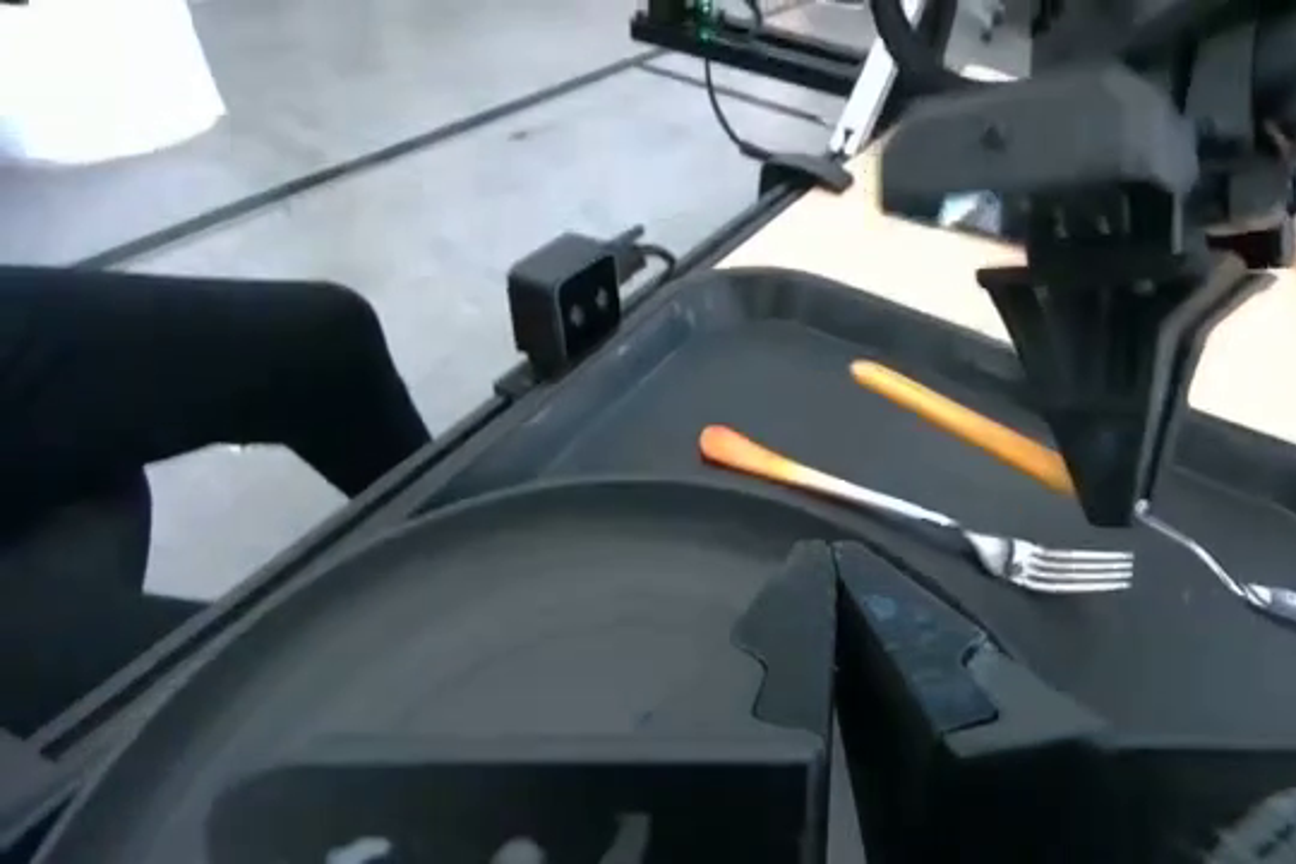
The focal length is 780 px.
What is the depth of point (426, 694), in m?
0.22
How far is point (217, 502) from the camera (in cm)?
117.2
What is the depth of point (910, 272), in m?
0.46
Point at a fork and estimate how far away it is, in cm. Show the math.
Location: (1052, 572)
Edge pixels: (703, 453), (1126, 586)
Size in the image = sqrt((1126 - 703)^2 + (586 - 453)^2) = 443 px
Real size ≈ 17.2 cm
Distance from the camera = focal length * real size / size in the image = 780 * 17.2 / 443 = 30.3 cm
